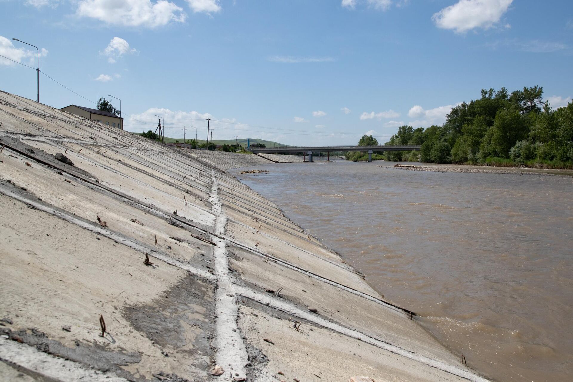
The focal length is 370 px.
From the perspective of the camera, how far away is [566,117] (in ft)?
140

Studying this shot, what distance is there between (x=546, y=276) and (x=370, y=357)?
6335mm

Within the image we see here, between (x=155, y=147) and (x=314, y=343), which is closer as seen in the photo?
(x=314, y=343)

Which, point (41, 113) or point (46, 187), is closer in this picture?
point (46, 187)

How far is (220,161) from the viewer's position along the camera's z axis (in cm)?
5919

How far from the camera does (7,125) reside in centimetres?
880

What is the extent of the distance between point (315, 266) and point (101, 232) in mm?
3790

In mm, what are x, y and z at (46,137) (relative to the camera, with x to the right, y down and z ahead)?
(-6182, -1372, 9539)

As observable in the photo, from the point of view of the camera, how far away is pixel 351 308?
15.9 feet

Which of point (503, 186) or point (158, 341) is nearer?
point (158, 341)

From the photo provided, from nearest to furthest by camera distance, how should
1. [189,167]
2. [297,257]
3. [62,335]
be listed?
1. [62,335]
2. [297,257]
3. [189,167]

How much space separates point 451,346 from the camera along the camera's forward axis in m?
5.09

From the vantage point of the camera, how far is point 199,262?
4387 mm

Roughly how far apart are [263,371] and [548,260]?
890cm

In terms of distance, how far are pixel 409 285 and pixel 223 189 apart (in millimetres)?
9726

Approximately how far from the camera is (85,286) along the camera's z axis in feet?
9.11

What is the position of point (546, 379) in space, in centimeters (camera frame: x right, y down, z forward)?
(302, 219, 431)

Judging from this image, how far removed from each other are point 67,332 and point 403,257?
7953mm

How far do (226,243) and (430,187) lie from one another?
24.6 metres

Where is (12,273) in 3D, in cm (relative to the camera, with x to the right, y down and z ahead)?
(-185, 56, 251)

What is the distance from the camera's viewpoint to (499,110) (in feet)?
230

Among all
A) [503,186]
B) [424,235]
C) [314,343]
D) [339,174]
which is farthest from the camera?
[339,174]

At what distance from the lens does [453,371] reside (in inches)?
155
